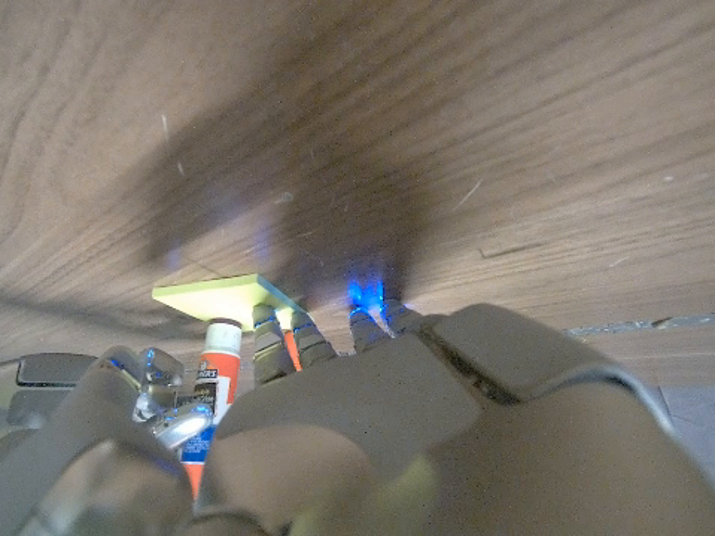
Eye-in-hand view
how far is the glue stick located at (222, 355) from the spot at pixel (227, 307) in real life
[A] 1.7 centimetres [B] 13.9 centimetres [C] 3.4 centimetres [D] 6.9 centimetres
[C] 3.4 centimetres
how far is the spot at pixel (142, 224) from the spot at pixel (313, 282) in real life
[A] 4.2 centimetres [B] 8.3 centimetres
[B] 8.3 centimetres
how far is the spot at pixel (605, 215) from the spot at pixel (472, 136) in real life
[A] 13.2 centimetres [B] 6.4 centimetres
[B] 6.4 centimetres
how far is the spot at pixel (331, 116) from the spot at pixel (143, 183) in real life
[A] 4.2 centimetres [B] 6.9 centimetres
[B] 6.9 centimetres
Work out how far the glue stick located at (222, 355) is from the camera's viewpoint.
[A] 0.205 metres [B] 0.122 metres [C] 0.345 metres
[A] 0.205 metres
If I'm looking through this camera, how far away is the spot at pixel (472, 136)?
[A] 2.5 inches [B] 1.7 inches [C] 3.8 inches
[C] 3.8 inches
